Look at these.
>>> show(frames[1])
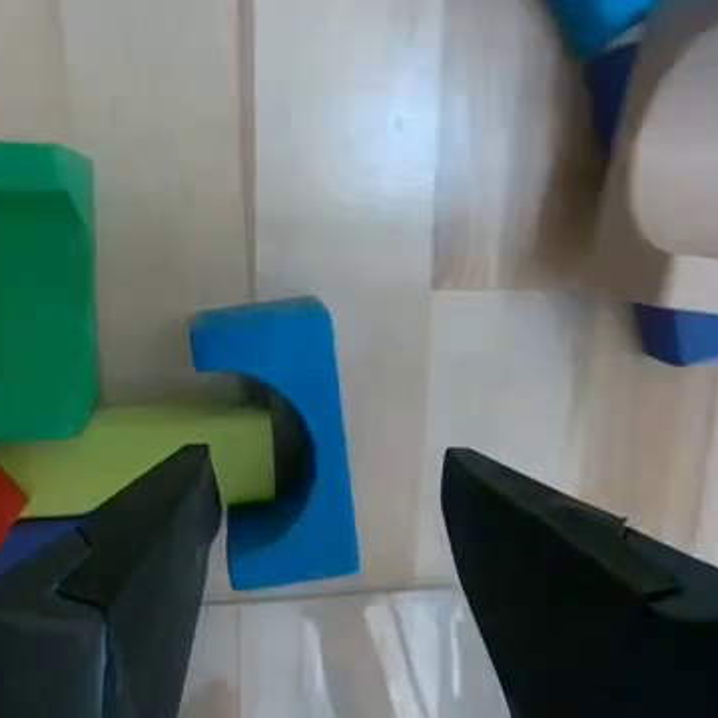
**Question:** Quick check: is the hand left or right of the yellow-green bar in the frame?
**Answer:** right

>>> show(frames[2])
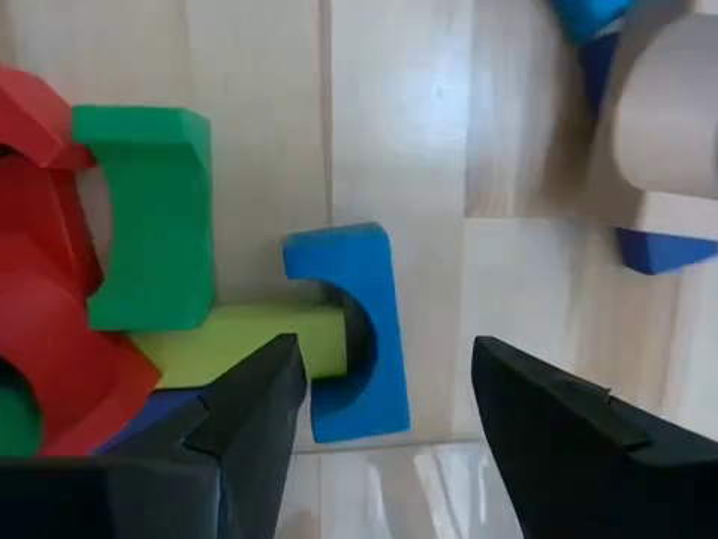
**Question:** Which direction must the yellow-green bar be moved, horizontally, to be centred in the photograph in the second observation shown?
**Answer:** right

